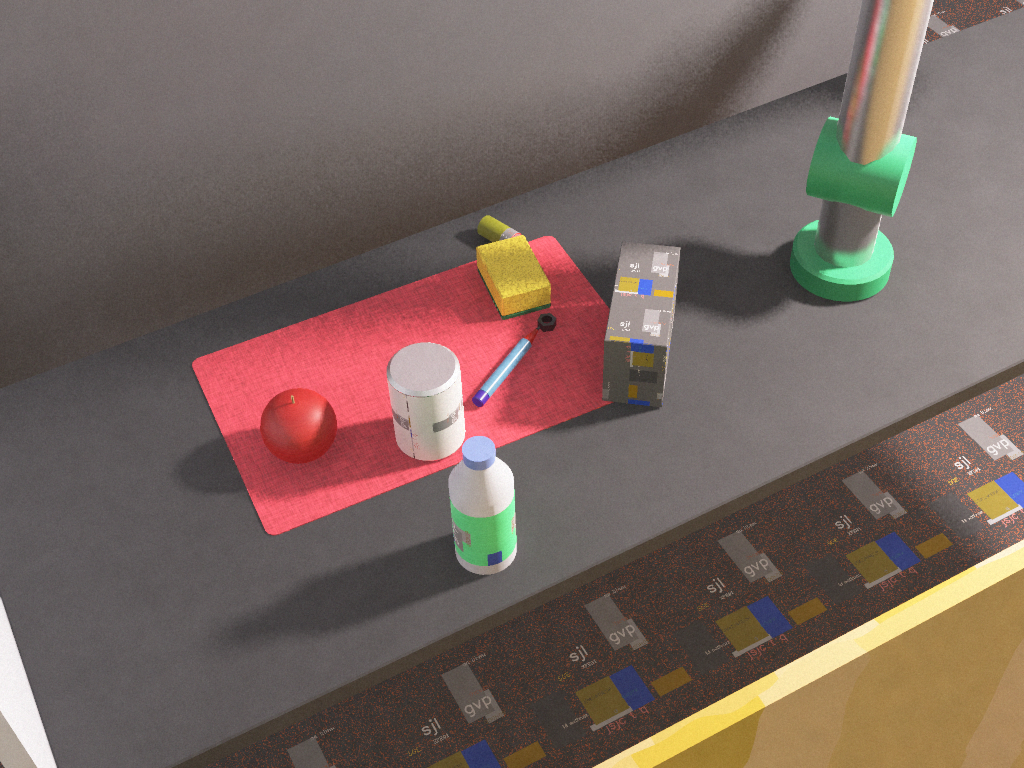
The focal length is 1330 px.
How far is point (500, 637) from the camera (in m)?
2.314
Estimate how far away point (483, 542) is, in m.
1.255
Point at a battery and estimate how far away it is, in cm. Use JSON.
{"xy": [495, 229], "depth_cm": 159.3}
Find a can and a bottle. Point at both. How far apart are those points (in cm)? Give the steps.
Can: at (426, 401), depth ≈ 131.5 cm
Bottle: at (483, 509), depth ≈ 121.6 cm
Gap in the image plane ≈ 11.4 cm
Depth gap = 131.5 - 121.6 = 9.9 cm
Distance = √(gap in the image plane² + depth gap²) = √(11.4² + 9.9²) = 15.1 cm
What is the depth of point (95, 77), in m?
1.531
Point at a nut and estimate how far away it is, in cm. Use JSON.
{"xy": [547, 318], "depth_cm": 151.7}
